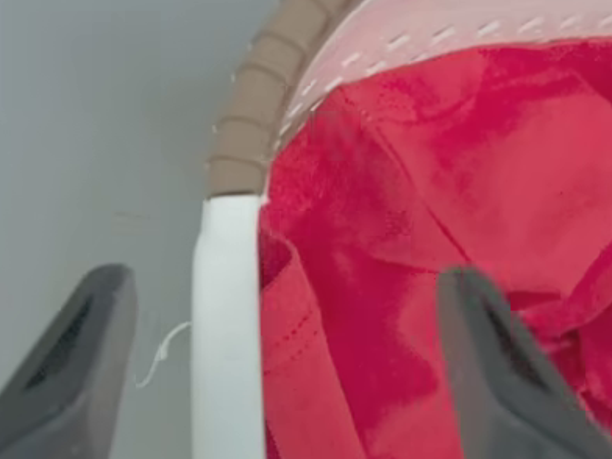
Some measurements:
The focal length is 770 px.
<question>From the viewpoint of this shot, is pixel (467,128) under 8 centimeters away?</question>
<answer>No</answer>
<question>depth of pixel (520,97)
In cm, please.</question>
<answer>19.2</answer>
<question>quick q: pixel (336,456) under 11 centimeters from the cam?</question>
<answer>No</answer>
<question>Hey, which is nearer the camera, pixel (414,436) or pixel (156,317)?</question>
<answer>pixel (414,436)</answer>
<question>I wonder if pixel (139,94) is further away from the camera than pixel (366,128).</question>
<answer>Yes</answer>
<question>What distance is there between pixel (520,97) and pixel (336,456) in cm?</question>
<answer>9.8</answer>
